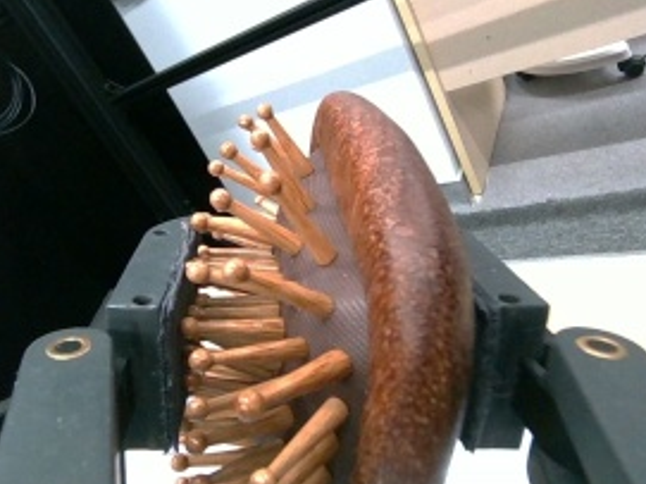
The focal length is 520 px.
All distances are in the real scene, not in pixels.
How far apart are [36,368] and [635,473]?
7.0 centimetres

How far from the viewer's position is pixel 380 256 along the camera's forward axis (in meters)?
0.07

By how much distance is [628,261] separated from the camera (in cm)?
34.0

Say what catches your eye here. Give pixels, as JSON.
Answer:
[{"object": "hairbrush", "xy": [373, 323]}]

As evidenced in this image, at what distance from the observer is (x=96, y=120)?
4.233 ft

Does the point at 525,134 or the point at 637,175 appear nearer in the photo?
the point at 637,175

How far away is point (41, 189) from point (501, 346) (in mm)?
1408

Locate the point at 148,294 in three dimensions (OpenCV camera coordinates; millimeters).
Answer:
(-28, 8, 80)

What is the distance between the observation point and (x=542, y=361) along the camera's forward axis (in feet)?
0.27

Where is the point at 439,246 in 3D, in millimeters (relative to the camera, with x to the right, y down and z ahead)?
(15, 1, 72)

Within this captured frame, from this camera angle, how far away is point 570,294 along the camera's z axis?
33.8cm

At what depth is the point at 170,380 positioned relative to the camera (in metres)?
0.08

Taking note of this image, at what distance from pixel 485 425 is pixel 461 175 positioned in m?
1.42

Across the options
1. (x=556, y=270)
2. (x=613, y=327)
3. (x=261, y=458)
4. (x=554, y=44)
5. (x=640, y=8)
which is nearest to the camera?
(x=261, y=458)

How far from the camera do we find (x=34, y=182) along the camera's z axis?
1246mm

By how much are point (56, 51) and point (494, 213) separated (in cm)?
118.2

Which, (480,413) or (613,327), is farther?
(613,327)

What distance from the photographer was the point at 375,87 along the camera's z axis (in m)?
1.34
